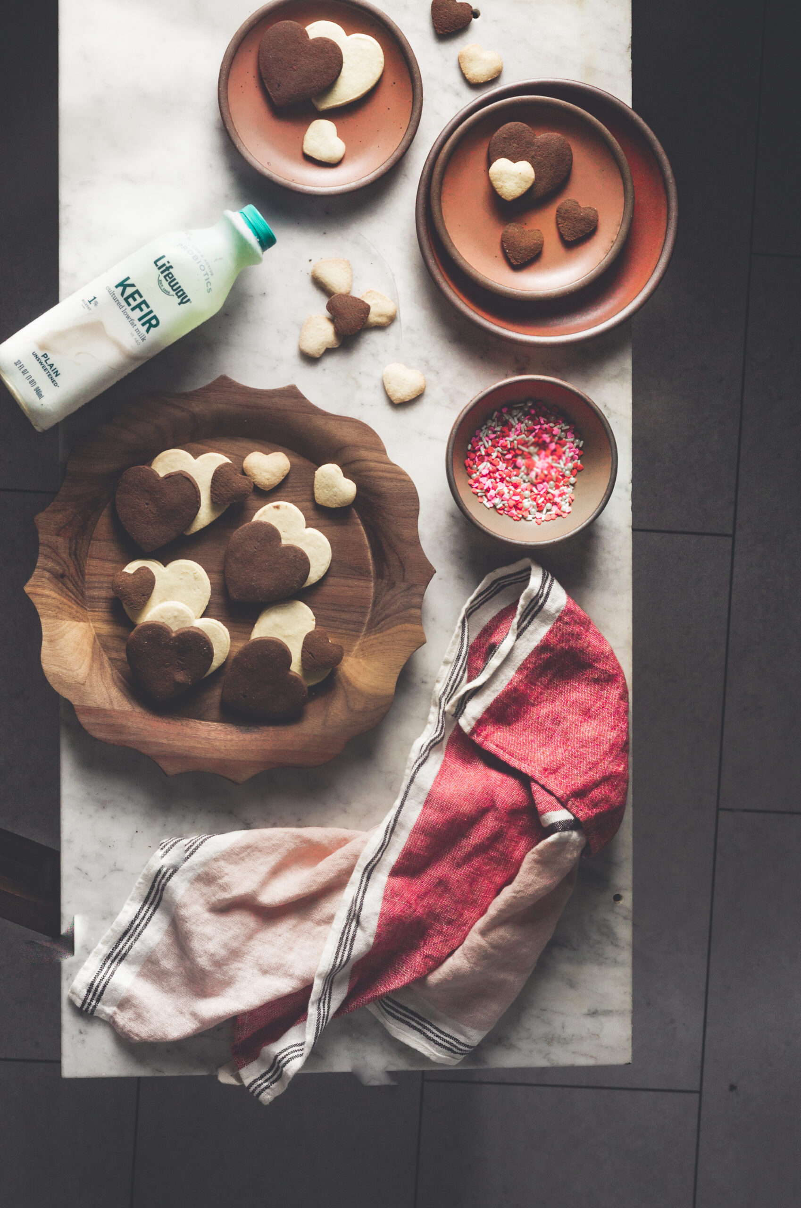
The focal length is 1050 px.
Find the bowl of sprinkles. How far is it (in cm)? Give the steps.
Position in the image: (532, 460)
Edges: (446, 463), (616, 458)
Size in pixels = √((616 - 446)² + (463 - 458)²) = 170 px
Actual size ≈ 14.4 cm
Distance = focal length × actual size / size in pixels = 1050 × 14.4 / 170 = 88.9 cm
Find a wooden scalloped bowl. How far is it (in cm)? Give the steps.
Position in the image: (337, 602)
Edges: (44, 634), (413, 525)
Size in pixels = √((413 - 44)² + (634 - 525)²) = 385 px
Actual size ≈ 32.2 cm
Distance = focal length × actual size / size in pixels = 1050 × 32.2 / 385 = 87.8 cm
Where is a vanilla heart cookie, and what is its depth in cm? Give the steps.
Position in the image: (205, 482)
Edges: (164, 449), (232, 503)
Size in pixels = √((232 - 164)² + (503 - 449)²) = 87 px
Actual size ≈ 7.1 cm
Distance = focal length × actual size / size in pixels = 1050 × 7.1 / 87 = 85.7 cm
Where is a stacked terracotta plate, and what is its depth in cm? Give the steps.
Position in the image: (560, 266)
Edges: (444, 292), (654, 138)
Size in pixels = √((654 - 444)² + (292 - 138)²) = 260 px
Actual size ≈ 21.9 cm
Distance = focal length × actual size / size in pixels = 1050 × 21.9 / 260 = 88.4 cm
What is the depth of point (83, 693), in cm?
86.4
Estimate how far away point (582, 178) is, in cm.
88.2
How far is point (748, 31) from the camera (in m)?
1.199
